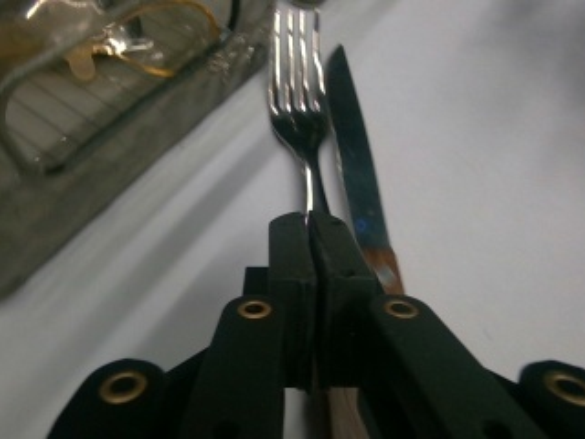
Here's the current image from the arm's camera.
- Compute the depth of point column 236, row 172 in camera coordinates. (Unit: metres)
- 0.148 metres from the camera.
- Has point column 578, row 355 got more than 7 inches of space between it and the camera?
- No.
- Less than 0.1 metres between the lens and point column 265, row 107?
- No.
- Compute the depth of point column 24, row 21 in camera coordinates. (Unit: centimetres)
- The depth is 16.1 centimetres.
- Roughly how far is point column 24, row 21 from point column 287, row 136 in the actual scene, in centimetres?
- I'd say 12.3 centimetres.
